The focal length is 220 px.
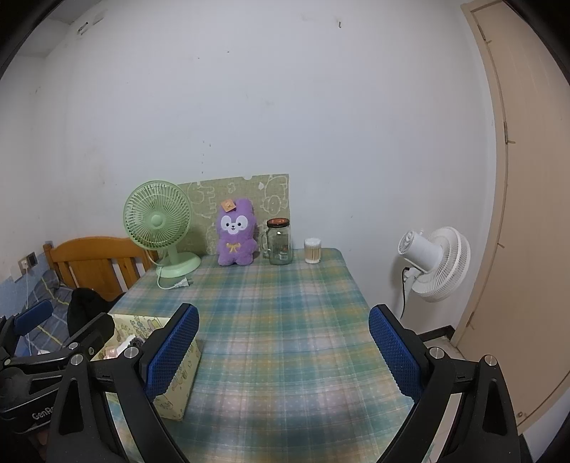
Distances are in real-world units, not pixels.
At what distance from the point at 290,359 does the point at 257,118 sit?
0.70 metres

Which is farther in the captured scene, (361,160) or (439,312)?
(439,312)

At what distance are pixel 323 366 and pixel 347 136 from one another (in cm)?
69.4

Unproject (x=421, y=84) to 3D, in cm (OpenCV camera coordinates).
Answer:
(55.6, -64.5, 56.8)

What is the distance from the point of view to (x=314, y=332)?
16.66 inches

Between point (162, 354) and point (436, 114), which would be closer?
point (162, 354)

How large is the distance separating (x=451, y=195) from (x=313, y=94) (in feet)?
2.37

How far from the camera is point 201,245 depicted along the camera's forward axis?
813mm

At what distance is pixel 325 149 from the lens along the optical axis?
0.69 m

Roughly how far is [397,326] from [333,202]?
71.6 centimetres

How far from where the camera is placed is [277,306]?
516 millimetres

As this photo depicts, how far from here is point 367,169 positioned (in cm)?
71.7

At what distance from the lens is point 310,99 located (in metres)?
0.62

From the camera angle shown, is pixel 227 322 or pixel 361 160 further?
pixel 361 160

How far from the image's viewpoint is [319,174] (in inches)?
28.59

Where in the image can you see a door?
(527, 199)

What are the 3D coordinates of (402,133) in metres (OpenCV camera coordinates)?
(0.448, -0.419, 0.661)

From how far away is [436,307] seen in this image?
98.6 centimetres
